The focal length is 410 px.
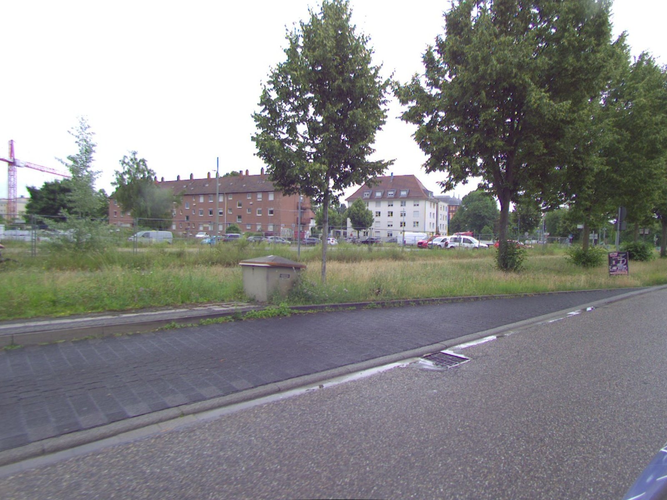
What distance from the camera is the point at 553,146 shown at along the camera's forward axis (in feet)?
59.3

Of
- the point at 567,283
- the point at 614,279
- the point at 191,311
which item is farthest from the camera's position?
the point at 614,279

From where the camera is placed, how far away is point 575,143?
18.0 metres

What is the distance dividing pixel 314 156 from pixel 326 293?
13.5ft

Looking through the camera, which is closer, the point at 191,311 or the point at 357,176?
the point at 191,311

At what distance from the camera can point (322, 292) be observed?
8884mm

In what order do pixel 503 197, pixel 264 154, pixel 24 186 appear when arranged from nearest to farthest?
pixel 264 154, pixel 503 197, pixel 24 186

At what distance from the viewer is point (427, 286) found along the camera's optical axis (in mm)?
10824

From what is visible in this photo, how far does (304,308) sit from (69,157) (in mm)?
14345

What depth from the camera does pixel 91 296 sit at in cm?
798

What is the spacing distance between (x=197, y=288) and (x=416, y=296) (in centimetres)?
495

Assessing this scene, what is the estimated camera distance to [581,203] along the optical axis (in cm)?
2054

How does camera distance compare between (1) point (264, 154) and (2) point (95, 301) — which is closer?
(2) point (95, 301)

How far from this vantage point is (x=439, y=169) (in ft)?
51.2

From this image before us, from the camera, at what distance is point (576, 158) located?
57.8 feet

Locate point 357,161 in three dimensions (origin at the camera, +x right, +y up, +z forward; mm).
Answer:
(672, 2404, 11621)

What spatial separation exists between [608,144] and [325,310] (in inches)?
739

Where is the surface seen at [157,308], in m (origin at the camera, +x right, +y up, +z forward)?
(-3.17, -1.01, 7.54)

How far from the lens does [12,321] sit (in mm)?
6247

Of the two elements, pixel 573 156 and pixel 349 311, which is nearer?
pixel 349 311

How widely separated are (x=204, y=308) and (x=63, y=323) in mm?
2174

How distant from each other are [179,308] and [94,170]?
1299 cm

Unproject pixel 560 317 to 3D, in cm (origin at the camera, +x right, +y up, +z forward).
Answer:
(472, -136, 851)
